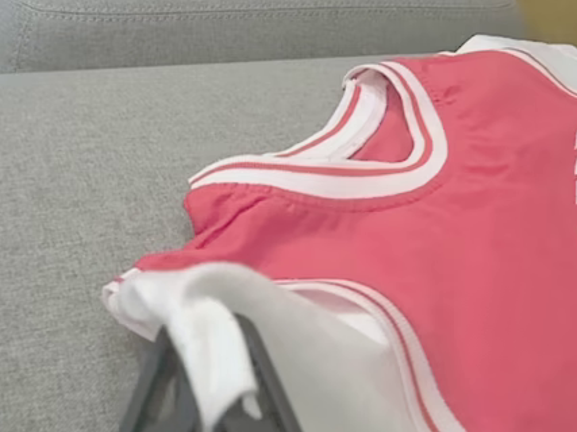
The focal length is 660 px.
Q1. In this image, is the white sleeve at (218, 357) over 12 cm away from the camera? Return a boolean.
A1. false

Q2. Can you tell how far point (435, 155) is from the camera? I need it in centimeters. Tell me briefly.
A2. Point (435, 155) sits about 28.4 cm away.

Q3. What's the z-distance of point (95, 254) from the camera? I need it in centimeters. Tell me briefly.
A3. Roughly 21.4 cm from the viewpoint.

